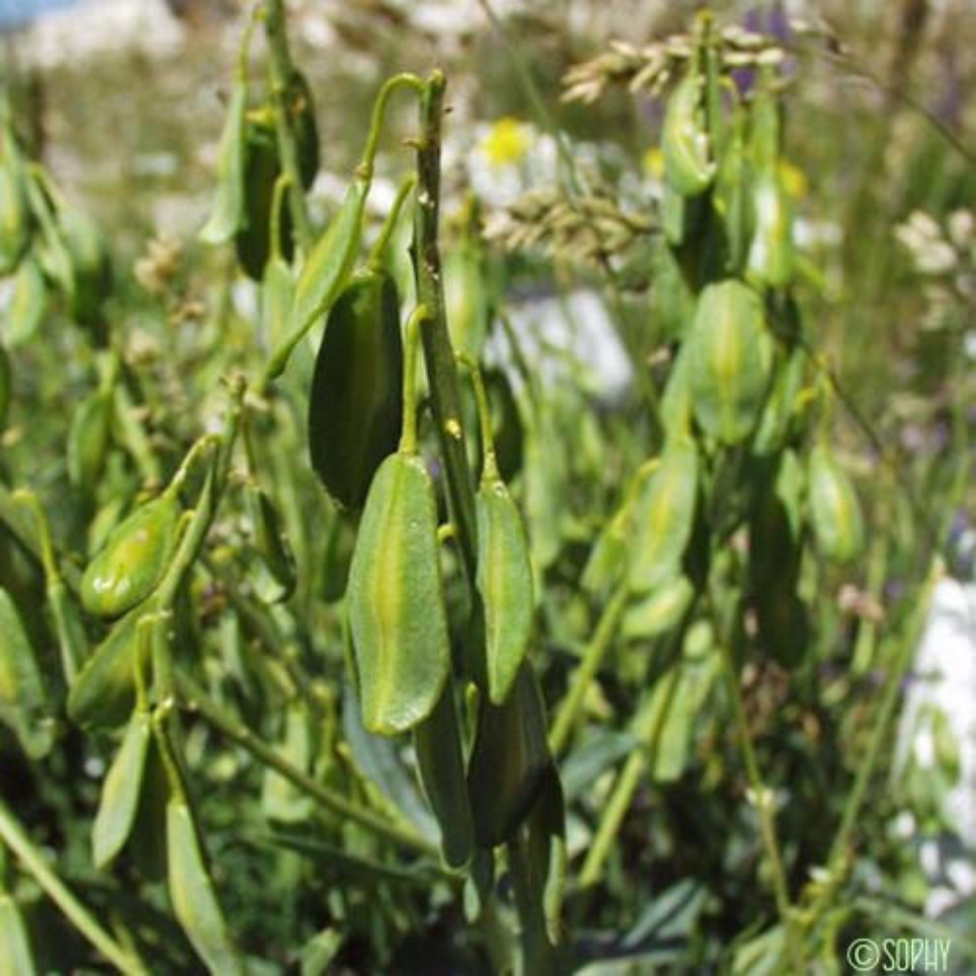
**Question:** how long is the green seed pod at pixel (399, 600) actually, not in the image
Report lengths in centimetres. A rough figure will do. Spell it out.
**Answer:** two centimetres

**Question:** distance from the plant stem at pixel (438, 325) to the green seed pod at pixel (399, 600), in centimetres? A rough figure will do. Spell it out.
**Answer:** two centimetres

